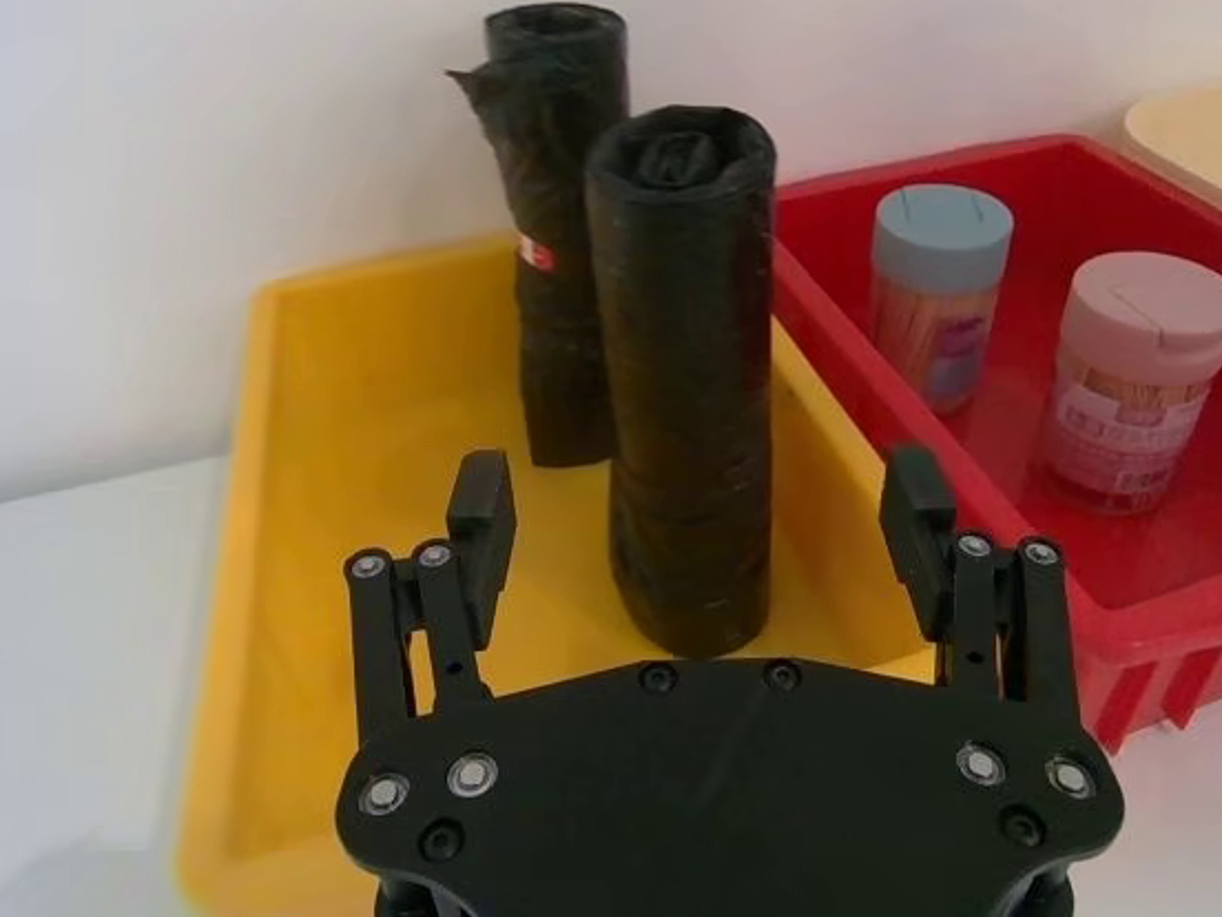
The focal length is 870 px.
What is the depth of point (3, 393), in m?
0.34
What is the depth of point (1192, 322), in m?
0.27
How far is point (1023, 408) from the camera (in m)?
0.36
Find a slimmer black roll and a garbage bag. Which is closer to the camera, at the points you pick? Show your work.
Slimmer black roll: at (545, 231), depth ≈ 29.2 cm
Garbage bag: at (685, 386), depth ≈ 20.5 cm
Compare the depths: 20.5 < 29.2
Closer to the camera: garbage bag
